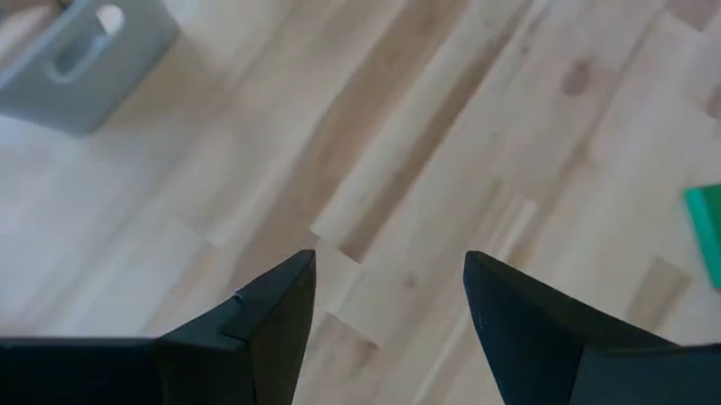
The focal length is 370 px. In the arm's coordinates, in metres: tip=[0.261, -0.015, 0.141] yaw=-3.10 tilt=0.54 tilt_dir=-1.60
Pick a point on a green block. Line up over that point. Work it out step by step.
Green block: pixel (702, 197)
Spot straight below the gripper: (369, 273)
Offset right in the image ~ 0.249 m
Offset up in the image ~ 0.053 m
Image right, in the arm's axes = (cos(yaw), sin(yaw)) = (cos(-3.10), sin(-3.10)) = (-0.999, -0.042)
Image up, in the arm's axes = (-sin(yaw), cos(yaw)) = (0.042, -0.999)
Move = offset right * image right + offset up * image up = 0.249 * (-0.999, -0.042) + 0.053 * (0.042, -0.999) = (-0.247, -0.063) m
Target = tip + move = (0.261, -0.015) + (-0.247, -0.063) = (0.014, -0.078) m
Distance to move = sqrt((-0.247)**2 + (-0.063)**2) = 0.255 m
Lined up already (within 0.02 m)? 0.255 >= 0.02, so no
